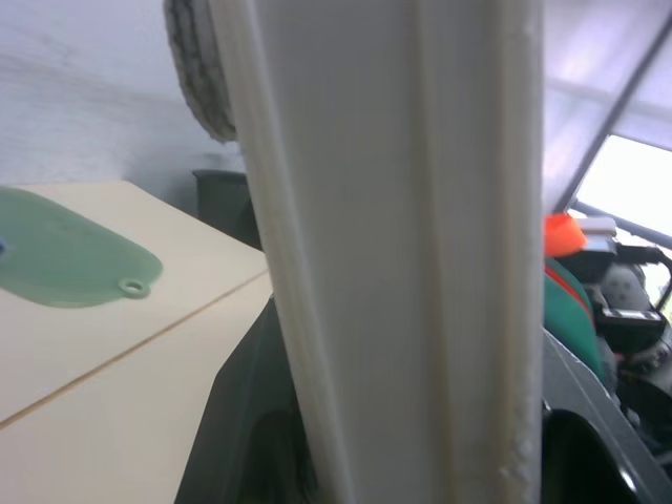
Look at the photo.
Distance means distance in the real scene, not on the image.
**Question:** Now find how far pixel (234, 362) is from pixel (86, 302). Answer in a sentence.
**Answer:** The direct distance between pixel (86, 302) and pixel (234, 362) works out to 16.5 inches.

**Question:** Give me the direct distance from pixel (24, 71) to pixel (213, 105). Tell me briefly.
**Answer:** The 3D distance between pixel (24, 71) and pixel (213, 105) comes to 27.3 inches.

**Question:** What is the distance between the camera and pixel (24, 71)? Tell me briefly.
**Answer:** Along the camera's viewing axis, pixel (24, 71) is 22.4 inches out.

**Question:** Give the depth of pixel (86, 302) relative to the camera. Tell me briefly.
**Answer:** The distance from the camera to pixel (86, 302) is 16.3 inches.

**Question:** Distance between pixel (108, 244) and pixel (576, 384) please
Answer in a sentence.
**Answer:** The real-world distance between pixel (108, 244) and pixel (576, 384) is approximately 22.2 inches.

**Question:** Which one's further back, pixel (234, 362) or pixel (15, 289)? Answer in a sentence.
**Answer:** In this photo, of pixel (234, 362) and pixel (15, 289), the more distant one is pixel (15, 289).

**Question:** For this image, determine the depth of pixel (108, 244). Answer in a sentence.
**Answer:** From where the picture was taken, pixel (108, 244) is about 20.6 inches away.

